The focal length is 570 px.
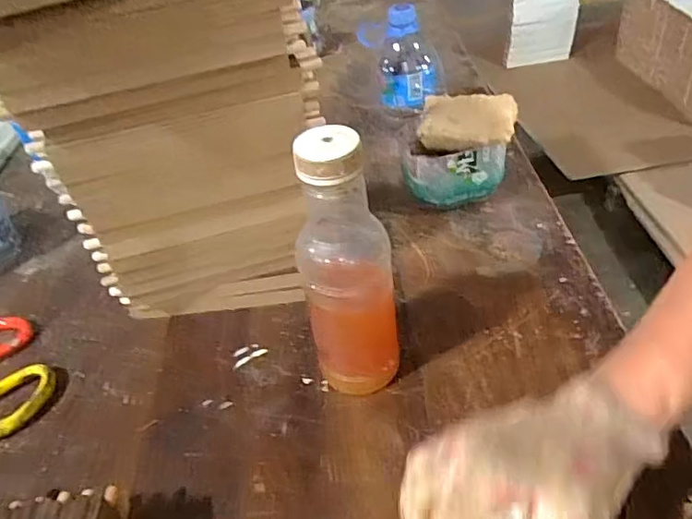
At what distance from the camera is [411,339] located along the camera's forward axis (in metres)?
0.475

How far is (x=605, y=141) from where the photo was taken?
186.0 cm

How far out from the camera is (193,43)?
35.3 centimetres

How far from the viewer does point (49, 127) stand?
0.367m

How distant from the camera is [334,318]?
382 mm

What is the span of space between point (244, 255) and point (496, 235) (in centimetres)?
24.5

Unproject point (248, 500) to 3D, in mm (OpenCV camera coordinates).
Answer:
(-66, 163, 389)

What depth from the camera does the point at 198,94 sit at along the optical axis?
383mm

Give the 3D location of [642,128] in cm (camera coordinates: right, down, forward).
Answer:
(93.4, -41.1, 180.0)

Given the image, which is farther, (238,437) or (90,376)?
(90,376)

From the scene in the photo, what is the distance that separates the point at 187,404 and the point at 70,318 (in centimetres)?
16.9

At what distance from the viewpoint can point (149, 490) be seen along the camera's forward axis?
40.1cm

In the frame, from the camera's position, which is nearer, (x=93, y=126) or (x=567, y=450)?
(x=567, y=450)

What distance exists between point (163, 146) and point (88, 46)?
0.271ft

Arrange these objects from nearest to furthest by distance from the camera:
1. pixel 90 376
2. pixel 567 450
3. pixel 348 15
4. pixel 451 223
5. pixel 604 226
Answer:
1. pixel 567 450
2. pixel 90 376
3. pixel 451 223
4. pixel 348 15
5. pixel 604 226

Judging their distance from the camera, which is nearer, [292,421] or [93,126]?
[93,126]

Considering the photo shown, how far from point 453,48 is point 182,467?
74.8 centimetres

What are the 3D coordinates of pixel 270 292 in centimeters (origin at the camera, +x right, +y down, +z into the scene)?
(-6.8, 3.0, 51.7)

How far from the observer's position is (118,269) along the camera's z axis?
461 mm

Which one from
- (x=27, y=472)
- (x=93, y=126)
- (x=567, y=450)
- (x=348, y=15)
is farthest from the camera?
(x=348, y=15)

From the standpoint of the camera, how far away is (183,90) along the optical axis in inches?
14.86

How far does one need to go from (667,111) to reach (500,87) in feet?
1.891

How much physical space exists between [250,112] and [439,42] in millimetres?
584
